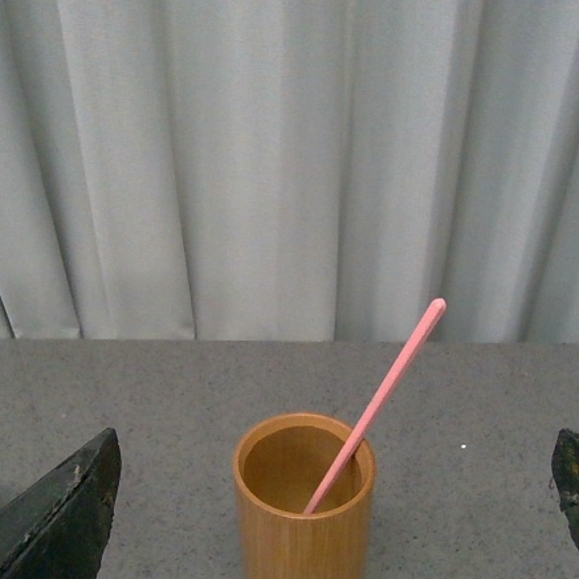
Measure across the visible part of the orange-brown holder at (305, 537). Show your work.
Actual size ≈ 7.0 cm
Edge pixels: (240, 524), (367, 524)
Size in pixels = 367 − 240 = 127 px
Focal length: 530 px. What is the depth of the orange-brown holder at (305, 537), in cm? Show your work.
Distance = focal length × actual size ÷ size in pixels = 530 × 7.0 ÷ 127 = 29.2 cm
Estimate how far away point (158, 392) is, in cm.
54.9
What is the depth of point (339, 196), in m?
0.583
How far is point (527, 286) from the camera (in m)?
0.622
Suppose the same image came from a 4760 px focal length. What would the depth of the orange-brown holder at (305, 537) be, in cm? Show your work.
Distance = focal length × actual size ÷ size in pixels = 4760 × 7.0 ÷ 127 = 262.4 cm
